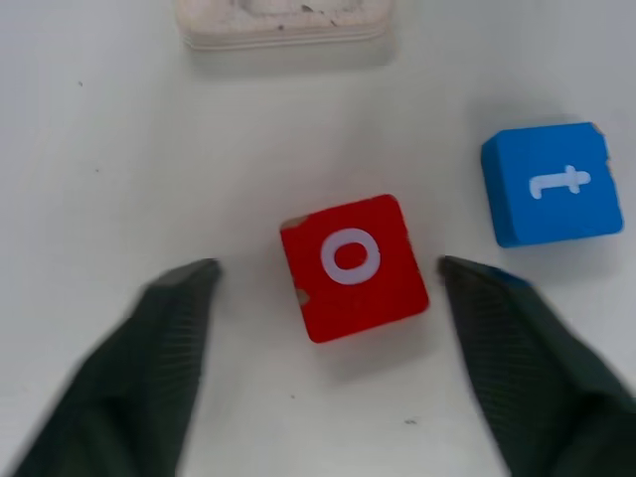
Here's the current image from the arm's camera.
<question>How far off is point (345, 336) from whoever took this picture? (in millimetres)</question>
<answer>about 104 millimetres</answer>
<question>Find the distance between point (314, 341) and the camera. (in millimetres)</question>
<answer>about 97 millimetres</answer>
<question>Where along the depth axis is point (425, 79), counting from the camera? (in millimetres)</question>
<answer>about 116 millimetres</answer>
